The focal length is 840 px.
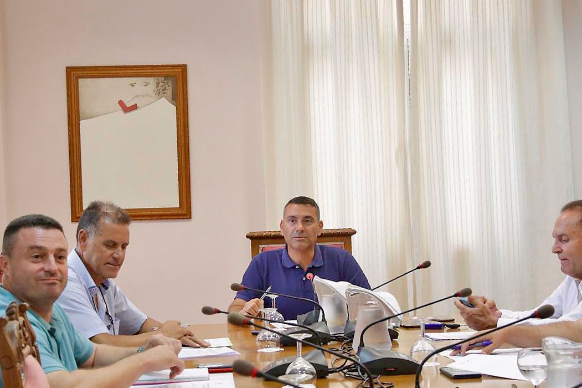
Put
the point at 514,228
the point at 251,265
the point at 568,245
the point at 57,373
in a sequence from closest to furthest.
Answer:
the point at 57,373, the point at 568,245, the point at 251,265, the point at 514,228

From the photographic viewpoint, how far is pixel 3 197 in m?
5.74

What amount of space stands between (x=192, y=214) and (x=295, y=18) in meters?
1.54

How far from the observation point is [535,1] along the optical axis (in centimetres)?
592

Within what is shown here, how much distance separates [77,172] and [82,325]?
255 cm

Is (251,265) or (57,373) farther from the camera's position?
(251,265)

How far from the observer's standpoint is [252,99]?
598 cm

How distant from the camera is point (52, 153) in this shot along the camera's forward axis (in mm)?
5917

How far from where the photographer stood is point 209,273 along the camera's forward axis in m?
5.95

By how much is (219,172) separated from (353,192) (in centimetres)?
95

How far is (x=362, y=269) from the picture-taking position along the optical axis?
5.86 meters

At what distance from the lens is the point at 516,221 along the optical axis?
5866mm

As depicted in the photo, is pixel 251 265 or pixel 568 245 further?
pixel 251 265

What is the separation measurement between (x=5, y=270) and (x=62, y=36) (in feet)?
11.6

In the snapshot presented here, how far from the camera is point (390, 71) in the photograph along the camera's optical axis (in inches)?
235

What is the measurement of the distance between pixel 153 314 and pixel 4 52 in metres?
2.06

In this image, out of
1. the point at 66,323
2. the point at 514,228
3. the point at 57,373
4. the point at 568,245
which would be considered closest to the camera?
the point at 57,373

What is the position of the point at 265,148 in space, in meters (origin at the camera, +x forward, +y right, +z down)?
(5.91, -0.18, -0.31)

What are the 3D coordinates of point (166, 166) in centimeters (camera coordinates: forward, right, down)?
(592, -86, -19)

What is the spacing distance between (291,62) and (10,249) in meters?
3.47

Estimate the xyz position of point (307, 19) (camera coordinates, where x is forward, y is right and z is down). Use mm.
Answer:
(5949, 115, -1217)

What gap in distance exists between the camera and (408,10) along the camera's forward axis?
19.8ft
